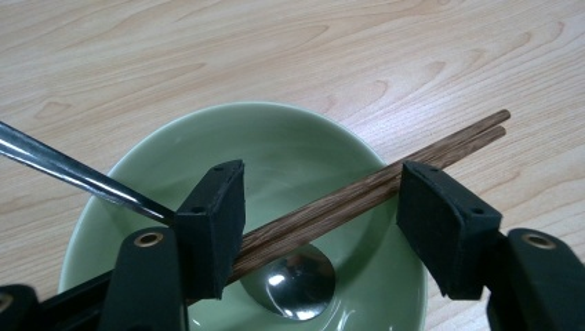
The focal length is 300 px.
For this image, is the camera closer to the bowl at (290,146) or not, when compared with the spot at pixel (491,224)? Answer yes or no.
No.
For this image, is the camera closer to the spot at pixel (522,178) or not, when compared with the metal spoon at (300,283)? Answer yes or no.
No.
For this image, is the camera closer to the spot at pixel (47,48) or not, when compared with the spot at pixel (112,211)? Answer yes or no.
No.
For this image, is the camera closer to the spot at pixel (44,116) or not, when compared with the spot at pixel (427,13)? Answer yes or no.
Yes.
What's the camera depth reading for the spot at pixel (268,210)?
In this image, the depth of the spot at pixel (268,210) is roughly 16.3 cm.
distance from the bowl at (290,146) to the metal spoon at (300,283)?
The bowl at (290,146) and the metal spoon at (300,283) sit about 6.1 cm from each other.
